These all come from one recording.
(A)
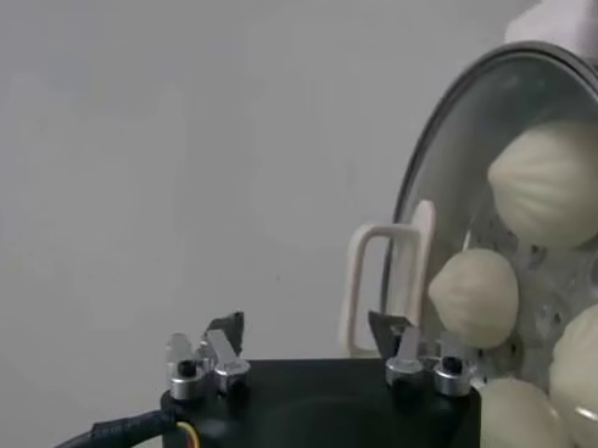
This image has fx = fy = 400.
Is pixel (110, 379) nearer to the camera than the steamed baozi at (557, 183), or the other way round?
The steamed baozi at (557, 183)
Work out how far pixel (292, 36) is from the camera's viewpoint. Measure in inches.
22.7 inches
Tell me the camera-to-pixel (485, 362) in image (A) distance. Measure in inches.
13.1 inches
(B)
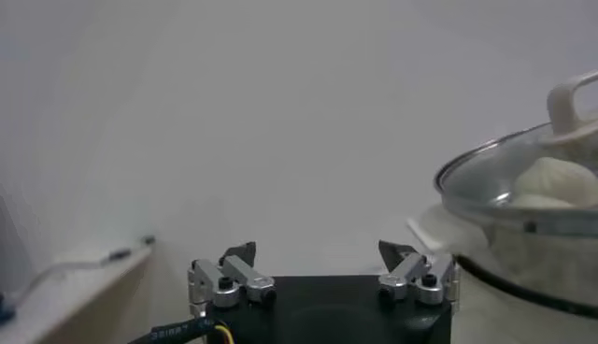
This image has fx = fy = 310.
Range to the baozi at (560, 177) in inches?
12.7 inches
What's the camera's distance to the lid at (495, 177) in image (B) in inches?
14.9 inches
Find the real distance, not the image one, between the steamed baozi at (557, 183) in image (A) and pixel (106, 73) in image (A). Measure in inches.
22.9 inches
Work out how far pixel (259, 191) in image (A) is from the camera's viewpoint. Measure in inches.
23.0 inches
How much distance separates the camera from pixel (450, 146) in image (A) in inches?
13.0 inches
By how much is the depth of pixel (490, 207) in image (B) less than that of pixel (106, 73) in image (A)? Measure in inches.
13.7 inches
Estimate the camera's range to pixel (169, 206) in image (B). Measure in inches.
24.5 inches
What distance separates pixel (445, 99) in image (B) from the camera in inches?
23.3 inches
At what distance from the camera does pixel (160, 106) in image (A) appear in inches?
22.7 inches
